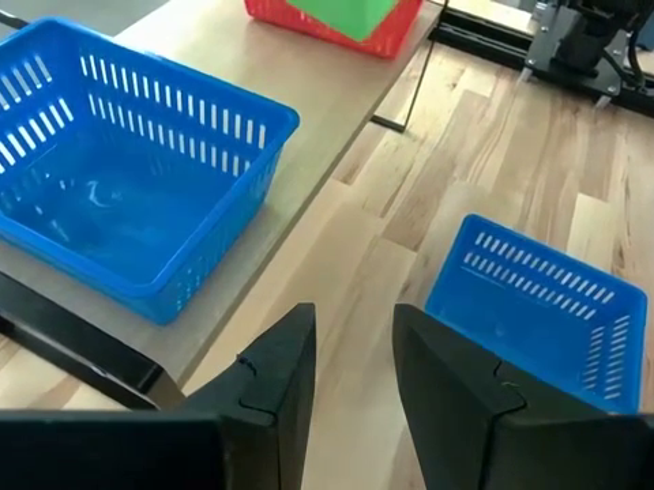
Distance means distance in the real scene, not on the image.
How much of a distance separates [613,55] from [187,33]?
57.1cm

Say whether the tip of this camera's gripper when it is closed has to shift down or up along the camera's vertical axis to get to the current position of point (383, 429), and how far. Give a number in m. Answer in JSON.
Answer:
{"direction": "down", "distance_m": 0.116}

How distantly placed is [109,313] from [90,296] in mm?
13

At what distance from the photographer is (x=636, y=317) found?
1.116 ft

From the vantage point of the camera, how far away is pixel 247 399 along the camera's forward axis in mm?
61

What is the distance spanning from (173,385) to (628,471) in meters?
0.166

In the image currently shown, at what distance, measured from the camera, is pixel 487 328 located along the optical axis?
0.382 metres

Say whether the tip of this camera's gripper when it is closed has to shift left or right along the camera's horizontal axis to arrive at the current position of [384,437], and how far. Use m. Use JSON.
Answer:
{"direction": "right", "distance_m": 0.033}

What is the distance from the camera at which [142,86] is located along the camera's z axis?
23.5 cm

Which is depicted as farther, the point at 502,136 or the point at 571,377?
the point at 502,136

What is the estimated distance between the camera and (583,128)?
0.570m

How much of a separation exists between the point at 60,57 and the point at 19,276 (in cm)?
12.3

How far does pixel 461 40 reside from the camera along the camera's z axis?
0.646m

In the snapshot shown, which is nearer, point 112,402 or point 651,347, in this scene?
point 112,402

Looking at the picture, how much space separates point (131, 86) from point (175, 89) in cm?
3.0

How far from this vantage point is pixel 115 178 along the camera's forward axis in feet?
0.809

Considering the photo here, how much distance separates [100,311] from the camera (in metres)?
0.193

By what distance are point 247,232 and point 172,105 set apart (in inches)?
3.10

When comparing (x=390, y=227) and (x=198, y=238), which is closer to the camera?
(x=198, y=238)

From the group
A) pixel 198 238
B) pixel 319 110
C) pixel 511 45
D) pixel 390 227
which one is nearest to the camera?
pixel 198 238

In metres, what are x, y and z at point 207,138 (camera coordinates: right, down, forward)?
(-0.065, -0.058, 0.238)

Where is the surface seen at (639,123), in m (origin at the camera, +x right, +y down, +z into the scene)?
(0.419, -0.163, 0.592)

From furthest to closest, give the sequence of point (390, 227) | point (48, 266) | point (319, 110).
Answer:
point (390, 227), point (319, 110), point (48, 266)

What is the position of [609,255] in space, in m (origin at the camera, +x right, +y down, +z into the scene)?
(0.287, 0.010, 0.448)

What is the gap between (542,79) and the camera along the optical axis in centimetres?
61.9

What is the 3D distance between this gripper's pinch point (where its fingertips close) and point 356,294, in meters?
0.281

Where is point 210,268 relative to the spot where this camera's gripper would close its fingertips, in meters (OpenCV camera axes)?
(-0.063, -0.009, 0.096)
